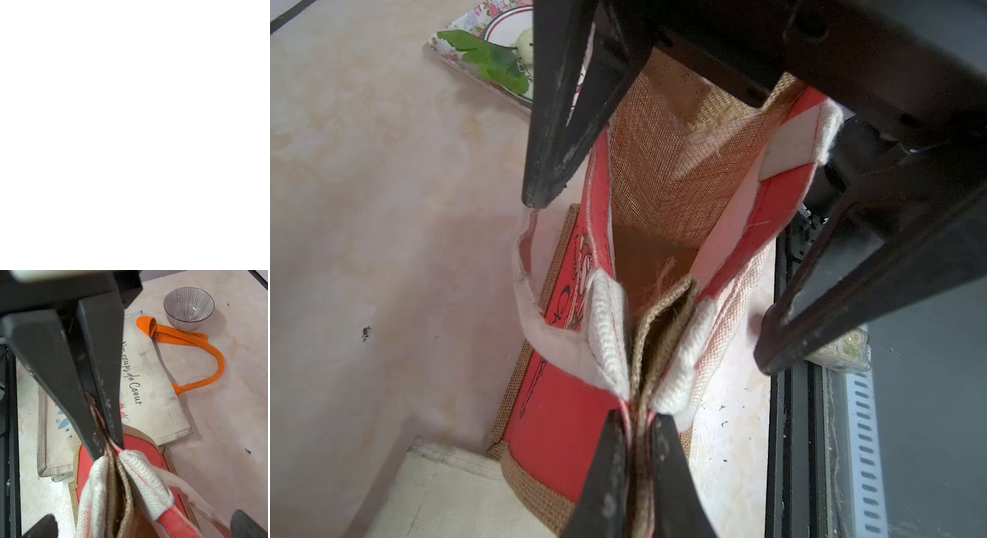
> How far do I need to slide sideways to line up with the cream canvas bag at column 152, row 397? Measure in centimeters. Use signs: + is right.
1.3
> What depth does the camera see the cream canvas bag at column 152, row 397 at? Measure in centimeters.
37.2
